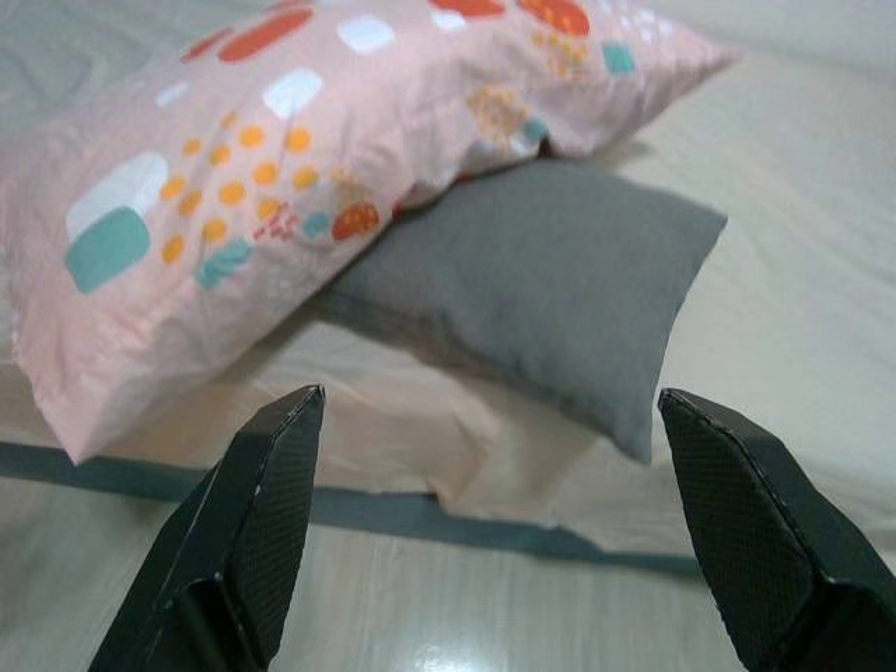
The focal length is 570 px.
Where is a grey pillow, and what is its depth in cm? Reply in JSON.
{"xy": [546, 279], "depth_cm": 42.4}
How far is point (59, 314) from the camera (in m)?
0.32
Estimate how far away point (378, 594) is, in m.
0.79
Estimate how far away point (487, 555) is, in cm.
83.6
